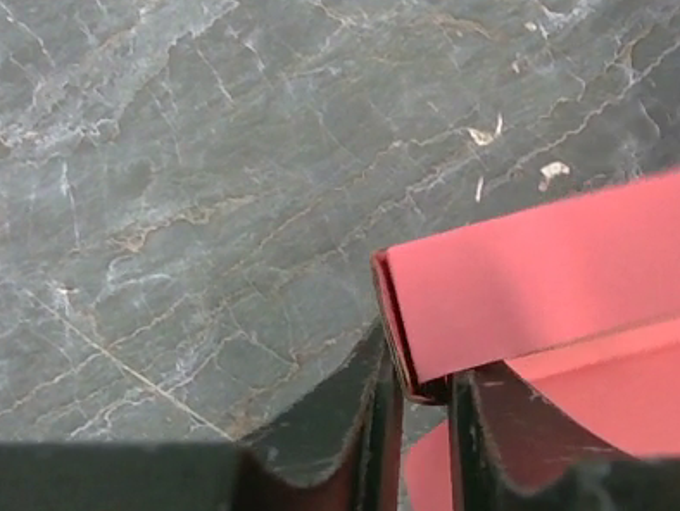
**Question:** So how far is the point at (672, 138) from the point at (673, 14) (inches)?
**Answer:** Best guess: 1.7 in.

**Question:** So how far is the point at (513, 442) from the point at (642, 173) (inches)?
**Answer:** Best guess: 5.5 in.

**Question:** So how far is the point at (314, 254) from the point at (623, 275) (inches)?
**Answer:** Best guess: 4.7 in.

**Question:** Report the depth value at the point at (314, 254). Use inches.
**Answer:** The depth is 8.3 in.

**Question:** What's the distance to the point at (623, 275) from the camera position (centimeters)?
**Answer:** Estimated at 10.5 cm.

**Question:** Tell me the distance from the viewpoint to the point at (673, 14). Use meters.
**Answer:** Maybe 0.199 m.

